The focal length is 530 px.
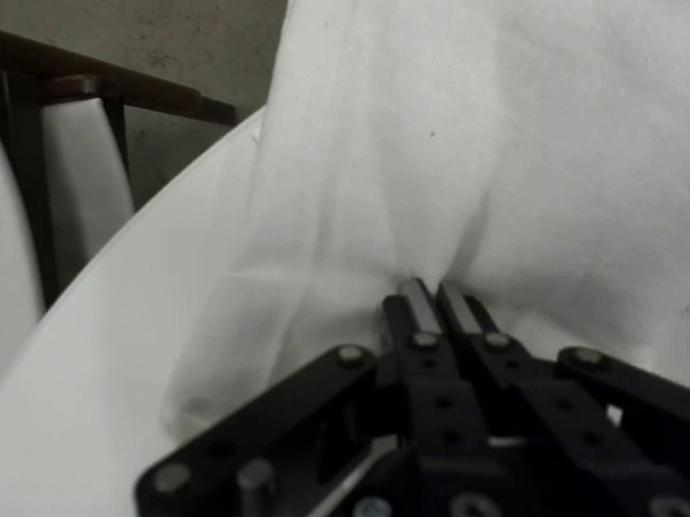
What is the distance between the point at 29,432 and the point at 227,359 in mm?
94

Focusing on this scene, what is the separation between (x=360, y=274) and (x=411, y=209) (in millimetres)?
25

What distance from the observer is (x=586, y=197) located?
0.154m

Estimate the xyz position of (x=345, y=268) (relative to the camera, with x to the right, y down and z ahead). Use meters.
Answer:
(0.000, 0.003, 0.163)

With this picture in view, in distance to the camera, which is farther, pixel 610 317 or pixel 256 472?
pixel 610 317

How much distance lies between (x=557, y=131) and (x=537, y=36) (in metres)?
0.027

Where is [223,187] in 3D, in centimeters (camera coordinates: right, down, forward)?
(-4.0, -2.3, 17.2)

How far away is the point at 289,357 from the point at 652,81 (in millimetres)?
132

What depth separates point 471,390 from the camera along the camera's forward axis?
0.338 feet

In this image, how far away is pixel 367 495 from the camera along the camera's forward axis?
0.085 metres

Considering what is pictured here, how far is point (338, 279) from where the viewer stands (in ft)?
0.535

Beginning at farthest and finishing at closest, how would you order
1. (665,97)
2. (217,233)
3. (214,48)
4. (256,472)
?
(214,48), (217,233), (665,97), (256,472)

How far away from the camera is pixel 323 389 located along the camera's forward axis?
107 mm

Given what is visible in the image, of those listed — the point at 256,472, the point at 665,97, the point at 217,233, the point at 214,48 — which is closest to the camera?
the point at 256,472

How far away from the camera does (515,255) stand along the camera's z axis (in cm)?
15.8

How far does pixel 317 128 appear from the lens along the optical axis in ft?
0.501

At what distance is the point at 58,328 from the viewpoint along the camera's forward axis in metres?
0.189

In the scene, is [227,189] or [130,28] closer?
[227,189]

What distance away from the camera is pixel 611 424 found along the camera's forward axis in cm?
9.4

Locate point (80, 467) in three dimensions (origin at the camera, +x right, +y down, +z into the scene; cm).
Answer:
(-10.0, 7.9, 19.6)

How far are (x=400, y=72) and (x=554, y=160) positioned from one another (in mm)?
51

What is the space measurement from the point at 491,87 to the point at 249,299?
9.5 centimetres

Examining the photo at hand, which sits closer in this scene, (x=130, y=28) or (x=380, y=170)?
(x=380, y=170)
